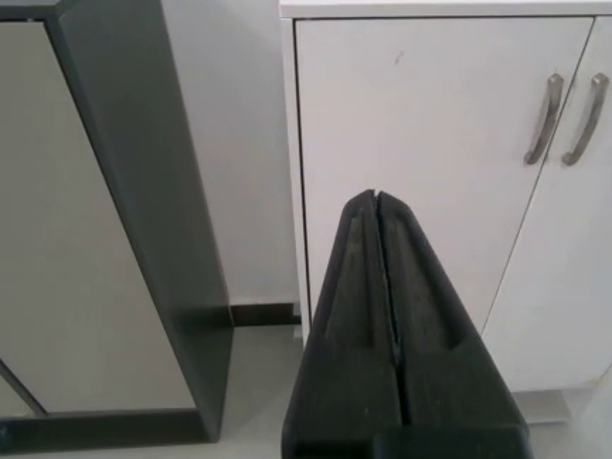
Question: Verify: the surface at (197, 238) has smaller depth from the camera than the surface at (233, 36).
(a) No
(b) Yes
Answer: (a) No

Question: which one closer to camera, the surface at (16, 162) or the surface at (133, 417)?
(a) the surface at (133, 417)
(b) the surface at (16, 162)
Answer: (b) the surface at (16, 162)

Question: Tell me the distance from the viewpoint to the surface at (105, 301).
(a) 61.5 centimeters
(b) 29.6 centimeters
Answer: (a) 61.5 centimeters

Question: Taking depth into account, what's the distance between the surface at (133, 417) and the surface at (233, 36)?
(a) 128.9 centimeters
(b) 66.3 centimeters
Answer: (b) 66.3 centimeters

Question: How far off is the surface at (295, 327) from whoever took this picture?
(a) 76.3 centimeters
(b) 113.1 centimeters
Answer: (b) 113.1 centimeters

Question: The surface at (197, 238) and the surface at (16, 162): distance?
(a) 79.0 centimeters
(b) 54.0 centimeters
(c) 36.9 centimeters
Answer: (c) 36.9 centimeters

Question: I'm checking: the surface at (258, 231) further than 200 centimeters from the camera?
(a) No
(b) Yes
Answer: (a) No

